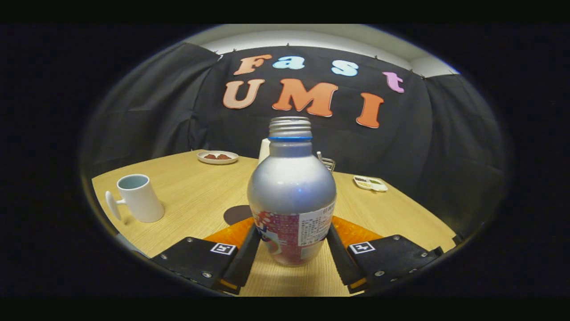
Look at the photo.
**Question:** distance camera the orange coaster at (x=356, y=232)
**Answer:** Maybe 10.0 centimetres.

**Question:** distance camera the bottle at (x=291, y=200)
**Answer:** Maybe 8.7 centimetres.

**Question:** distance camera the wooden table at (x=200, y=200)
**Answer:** Maybe 29.2 centimetres.

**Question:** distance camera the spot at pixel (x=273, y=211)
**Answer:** Maybe 9.0 centimetres.

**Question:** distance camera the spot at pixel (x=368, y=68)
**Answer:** Maybe 61.6 centimetres.

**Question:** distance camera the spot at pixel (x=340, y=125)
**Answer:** Maybe 75.4 centimetres.

